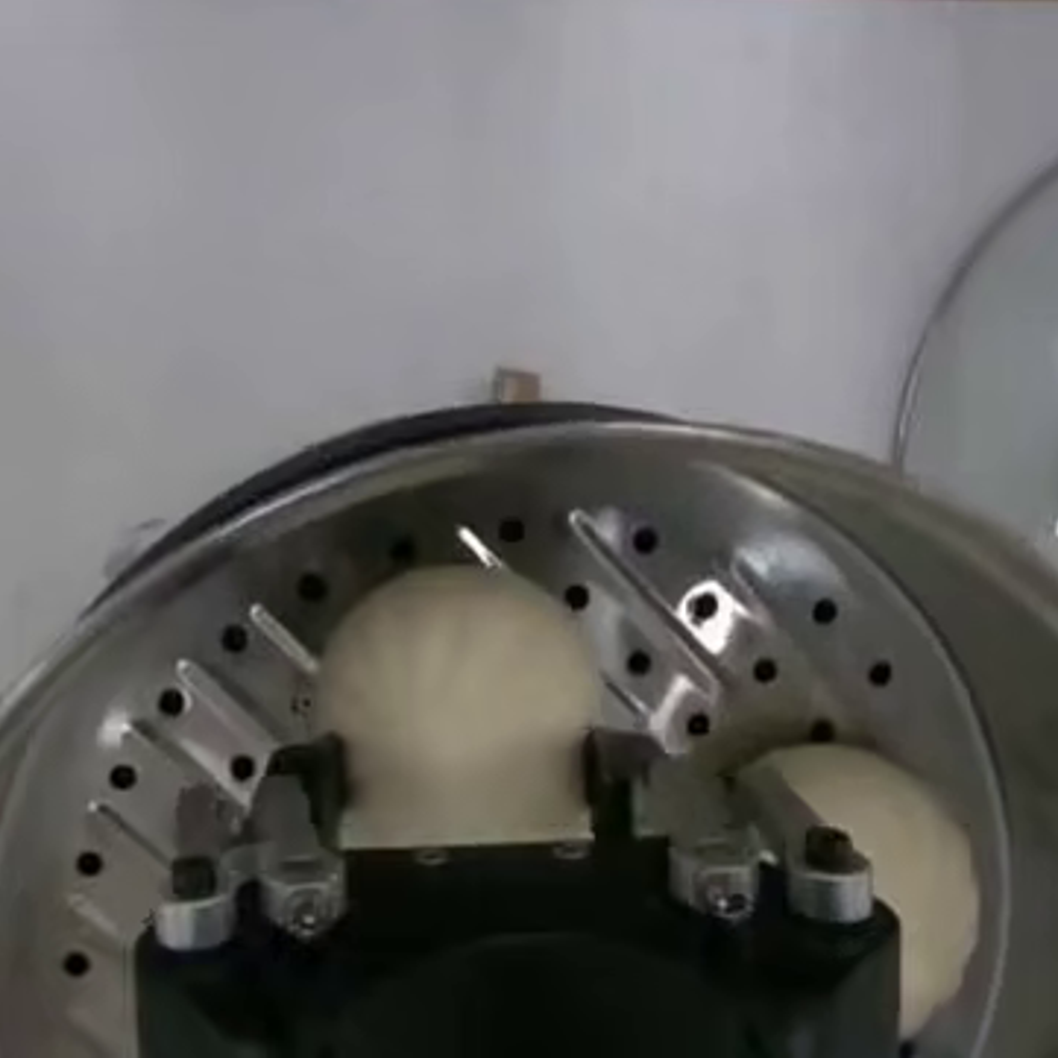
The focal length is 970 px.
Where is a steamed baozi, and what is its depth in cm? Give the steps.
Pixel: (452, 666)
Edges: (319, 712), (600, 698)
Size in the image = √((600 − 319)² + (712 − 698)²) = 281 px
Actual size ≈ 6.7 cm
Distance from the camera = focal length × actual size ÷ size in the image = 970 × 6.7 ÷ 281 = 23.1 cm
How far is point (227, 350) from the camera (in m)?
0.38
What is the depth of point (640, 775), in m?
0.20
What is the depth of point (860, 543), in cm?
24.4
